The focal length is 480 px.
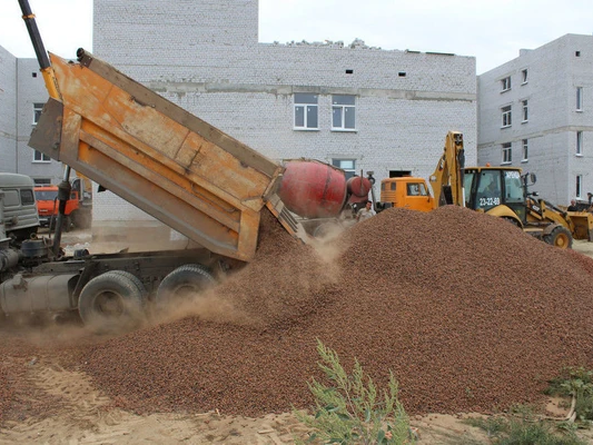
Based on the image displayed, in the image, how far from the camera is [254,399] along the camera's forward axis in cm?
430

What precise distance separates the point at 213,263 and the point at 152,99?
85.1 inches

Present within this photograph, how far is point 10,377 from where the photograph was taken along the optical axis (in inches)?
198

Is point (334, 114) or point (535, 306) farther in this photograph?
point (334, 114)

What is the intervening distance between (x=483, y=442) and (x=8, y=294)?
20.2 feet

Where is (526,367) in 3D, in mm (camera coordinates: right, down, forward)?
(2173, 1369, 4547)

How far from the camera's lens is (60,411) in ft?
14.3

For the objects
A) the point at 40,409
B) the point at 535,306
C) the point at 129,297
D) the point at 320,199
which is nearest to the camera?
the point at 40,409

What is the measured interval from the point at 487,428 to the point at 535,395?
842mm

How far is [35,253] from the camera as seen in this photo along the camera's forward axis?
7084 mm

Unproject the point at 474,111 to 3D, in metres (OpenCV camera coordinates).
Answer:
(8.17, -5.08, 22.16)

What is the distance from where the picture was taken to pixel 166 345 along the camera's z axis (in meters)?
5.14

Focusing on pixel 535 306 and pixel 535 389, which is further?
pixel 535 306

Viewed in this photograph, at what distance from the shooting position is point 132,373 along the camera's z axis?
190 inches

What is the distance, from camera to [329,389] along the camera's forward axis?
10.2 feet

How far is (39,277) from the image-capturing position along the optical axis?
6690mm

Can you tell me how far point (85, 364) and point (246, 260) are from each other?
2.11 metres

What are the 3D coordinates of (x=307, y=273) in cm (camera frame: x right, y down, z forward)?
(13, 58, 558)

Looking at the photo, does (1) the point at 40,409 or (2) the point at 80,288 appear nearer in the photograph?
(1) the point at 40,409

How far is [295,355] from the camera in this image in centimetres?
477

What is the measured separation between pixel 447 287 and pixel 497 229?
1869 mm

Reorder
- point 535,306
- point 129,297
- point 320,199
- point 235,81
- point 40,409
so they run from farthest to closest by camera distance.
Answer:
point 235,81, point 320,199, point 129,297, point 535,306, point 40,409

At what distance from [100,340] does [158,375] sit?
1.80 m
